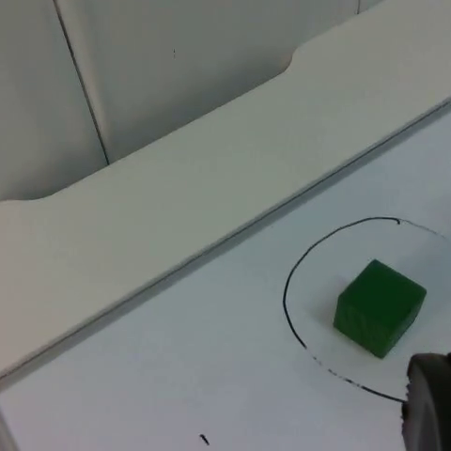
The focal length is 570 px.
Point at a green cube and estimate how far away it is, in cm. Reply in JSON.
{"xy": [379, 305], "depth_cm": 44.7}
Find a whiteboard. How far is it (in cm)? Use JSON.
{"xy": [199, 364], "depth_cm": 48.1}
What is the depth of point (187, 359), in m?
0.48
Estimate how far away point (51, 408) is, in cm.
46.7
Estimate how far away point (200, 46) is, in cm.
66.5
